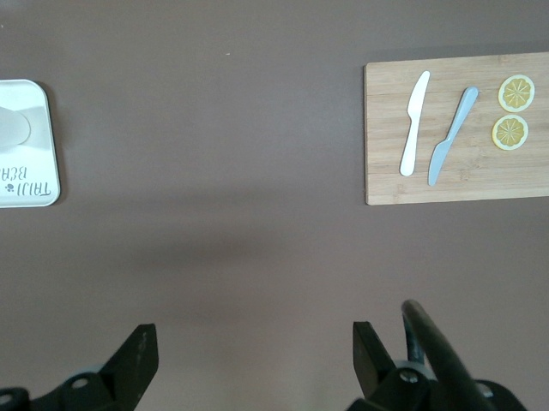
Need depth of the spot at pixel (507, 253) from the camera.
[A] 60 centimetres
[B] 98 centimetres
[A] 60 centimetres
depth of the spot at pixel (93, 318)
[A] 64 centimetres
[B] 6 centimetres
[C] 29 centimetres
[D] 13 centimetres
[A] 64 centimetres
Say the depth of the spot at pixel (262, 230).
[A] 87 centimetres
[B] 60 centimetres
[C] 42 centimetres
[B] 60 centimetres
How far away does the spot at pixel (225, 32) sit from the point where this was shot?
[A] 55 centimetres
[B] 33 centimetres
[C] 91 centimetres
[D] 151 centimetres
[A] 55 centimetres
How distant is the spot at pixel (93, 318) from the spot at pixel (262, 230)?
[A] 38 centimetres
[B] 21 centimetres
[A] 38 centimetres
